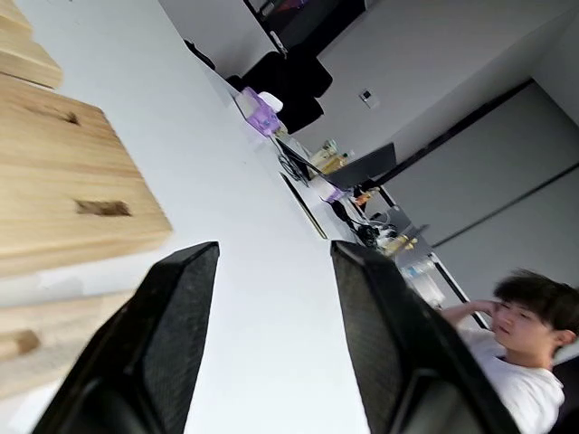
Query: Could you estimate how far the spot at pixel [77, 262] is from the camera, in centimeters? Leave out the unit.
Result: 16.4
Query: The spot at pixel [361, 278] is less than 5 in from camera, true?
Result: Yes
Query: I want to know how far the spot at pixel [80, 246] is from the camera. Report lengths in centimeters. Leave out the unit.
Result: 15.3
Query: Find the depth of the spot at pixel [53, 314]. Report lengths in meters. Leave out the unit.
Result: 0.127
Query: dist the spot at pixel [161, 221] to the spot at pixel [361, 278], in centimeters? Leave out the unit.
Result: 17.5
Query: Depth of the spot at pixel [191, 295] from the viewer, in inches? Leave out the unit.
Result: 3.0
